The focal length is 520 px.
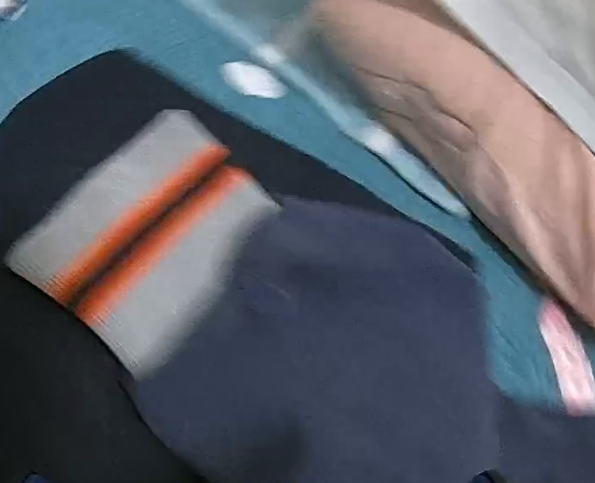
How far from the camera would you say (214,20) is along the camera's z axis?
38.6 cm

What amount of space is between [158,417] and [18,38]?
279 millimetres

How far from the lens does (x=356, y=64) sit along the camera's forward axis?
0.358m

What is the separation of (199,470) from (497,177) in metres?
0.291

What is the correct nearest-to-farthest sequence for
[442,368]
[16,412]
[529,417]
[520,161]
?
1. [16,412]
2. [442,368]
3. [529,417]
4. [520,161]

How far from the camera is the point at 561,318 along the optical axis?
0.367m

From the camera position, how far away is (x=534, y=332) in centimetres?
34.3

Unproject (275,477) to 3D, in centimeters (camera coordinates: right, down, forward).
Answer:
(-0.6, 7.5, 15.2)

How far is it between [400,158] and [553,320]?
0.559 ft

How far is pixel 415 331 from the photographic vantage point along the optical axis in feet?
0.653

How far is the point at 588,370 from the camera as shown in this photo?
1.144 feet

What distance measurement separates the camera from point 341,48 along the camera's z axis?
14.00 inches

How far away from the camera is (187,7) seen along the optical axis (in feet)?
1.279

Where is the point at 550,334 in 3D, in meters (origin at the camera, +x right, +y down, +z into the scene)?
(0.190, 0.062, 0.349)

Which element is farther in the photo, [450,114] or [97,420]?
[450,114]

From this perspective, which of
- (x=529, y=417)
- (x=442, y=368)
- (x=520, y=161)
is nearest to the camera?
(x=442, y=368)

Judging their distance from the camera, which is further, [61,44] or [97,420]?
[61,44]

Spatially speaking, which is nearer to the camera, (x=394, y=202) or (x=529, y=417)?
(x=529, y=417)

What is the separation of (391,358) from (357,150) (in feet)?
0.707

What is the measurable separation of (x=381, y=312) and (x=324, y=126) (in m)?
0.213

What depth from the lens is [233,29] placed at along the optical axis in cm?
38.5

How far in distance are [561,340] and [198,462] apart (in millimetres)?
311

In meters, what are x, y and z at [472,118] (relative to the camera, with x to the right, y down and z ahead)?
(0.120, -0.088, 0.335)
